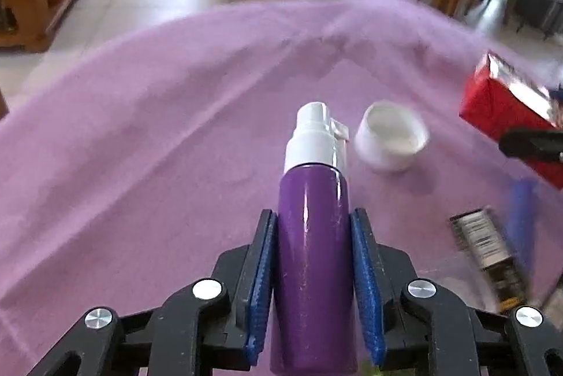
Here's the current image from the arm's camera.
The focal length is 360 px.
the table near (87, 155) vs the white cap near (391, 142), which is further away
the white cap

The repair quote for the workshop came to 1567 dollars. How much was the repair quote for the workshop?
The repair quote was 1567 dollars.

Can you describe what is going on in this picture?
A black gripper with blue pads is holding a purple bottle with a white top over a surface covered in purple cloth. A small round white object sits behind the bottle, and a red package and a few other small items are on the right. A tiled floor and some brown wooden furniture can be seen in the background.

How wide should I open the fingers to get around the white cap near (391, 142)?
3.7 cm

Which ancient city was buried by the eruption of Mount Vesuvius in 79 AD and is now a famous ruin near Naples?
The city was Pompeii.

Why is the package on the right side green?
The package on the right is actually red, not green.

